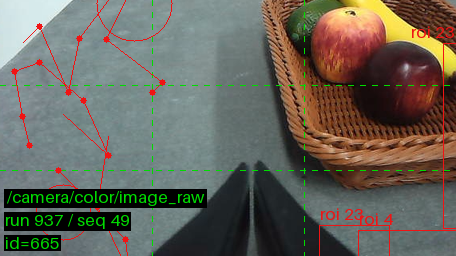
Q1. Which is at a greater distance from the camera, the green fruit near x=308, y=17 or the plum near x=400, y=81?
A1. green fruit

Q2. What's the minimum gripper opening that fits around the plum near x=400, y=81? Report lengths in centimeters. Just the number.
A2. 5.9

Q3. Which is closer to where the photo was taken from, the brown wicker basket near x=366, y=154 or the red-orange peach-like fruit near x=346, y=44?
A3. brown wicker basket

